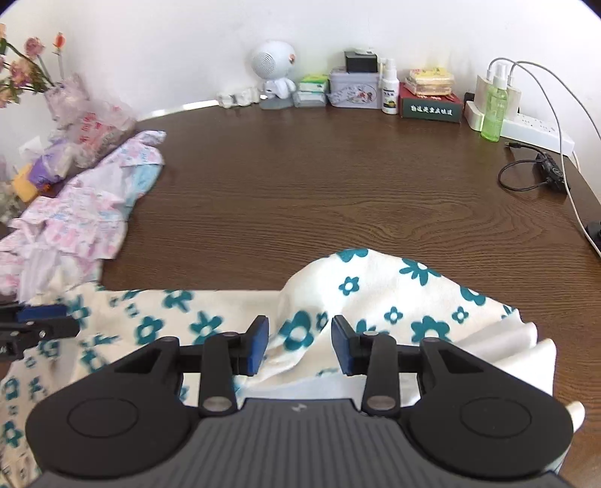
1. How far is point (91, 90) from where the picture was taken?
approx. 560 millimetres
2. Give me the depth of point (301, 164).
approx. 334 millimetres
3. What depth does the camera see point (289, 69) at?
approx. 431 millimetres
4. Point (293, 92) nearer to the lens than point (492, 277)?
no
